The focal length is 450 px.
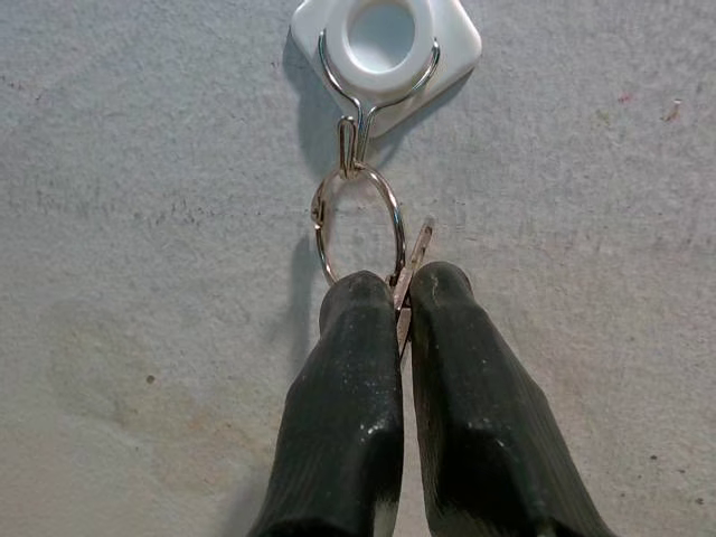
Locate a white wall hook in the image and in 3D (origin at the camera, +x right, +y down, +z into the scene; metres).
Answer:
(382, 44), at (0.006, -0.061, 0.123)

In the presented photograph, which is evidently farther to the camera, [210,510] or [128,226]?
[210,510]

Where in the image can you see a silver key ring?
(355, 224)

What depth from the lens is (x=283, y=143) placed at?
142 millimetres

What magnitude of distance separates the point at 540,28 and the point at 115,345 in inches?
7.29

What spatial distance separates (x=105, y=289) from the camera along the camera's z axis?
0.568ft

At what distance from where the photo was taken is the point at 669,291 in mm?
131

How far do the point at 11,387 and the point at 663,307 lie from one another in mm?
257

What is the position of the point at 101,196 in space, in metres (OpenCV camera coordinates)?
(-0.093, -0.025, 0.161)

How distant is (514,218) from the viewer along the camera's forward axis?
134mm

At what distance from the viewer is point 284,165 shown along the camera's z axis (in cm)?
14.4

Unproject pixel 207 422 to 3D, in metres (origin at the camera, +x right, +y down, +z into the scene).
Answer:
(-0.062, 0.064, 0.183)

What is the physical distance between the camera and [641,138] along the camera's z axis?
12.0cm

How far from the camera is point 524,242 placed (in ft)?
0.44

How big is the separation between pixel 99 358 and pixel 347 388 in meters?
0.17

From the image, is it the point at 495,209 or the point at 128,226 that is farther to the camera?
the point at 128,226

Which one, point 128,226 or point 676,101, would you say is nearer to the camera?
point 676,101

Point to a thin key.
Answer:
(413, 260)

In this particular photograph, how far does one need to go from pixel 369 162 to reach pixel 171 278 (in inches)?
3.37

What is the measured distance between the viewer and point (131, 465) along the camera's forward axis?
0.20 metres
